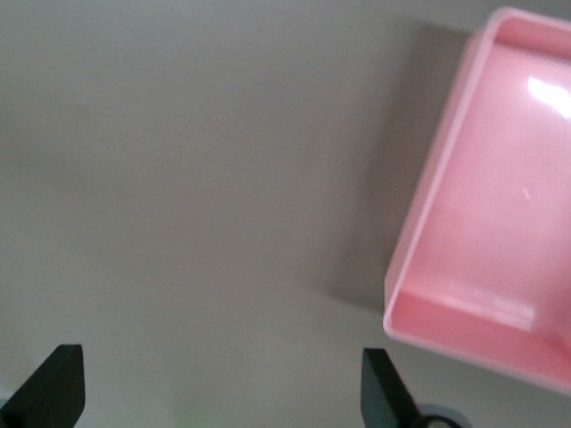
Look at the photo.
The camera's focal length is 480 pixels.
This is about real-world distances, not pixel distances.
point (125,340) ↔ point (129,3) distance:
44 centimetres
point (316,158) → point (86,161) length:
29 centimetres
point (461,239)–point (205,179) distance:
31 centimetres
